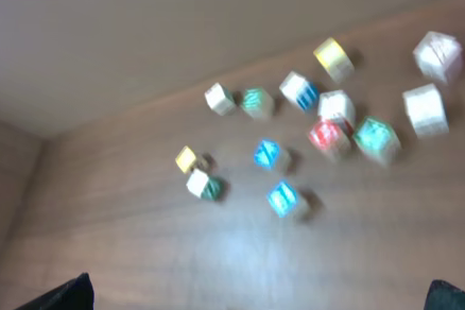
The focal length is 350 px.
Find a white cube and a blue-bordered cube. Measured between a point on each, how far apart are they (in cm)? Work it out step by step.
White cube: at (437, 53), depth ≈ 35.5 cm
Blue-bordered cube: at (298, 90), depth ≈ 43.7 cm
Gap across the image ≈ 13.7 cm
Depth gap = 43.7 - 35.5 = 8.2 cm
Total distance = √(gap across the image² + depth gap²) = √(13.7² + 8.2²) = 16.0 cm
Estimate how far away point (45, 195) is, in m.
0.812
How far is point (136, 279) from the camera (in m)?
0.523
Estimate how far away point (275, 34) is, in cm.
49.8
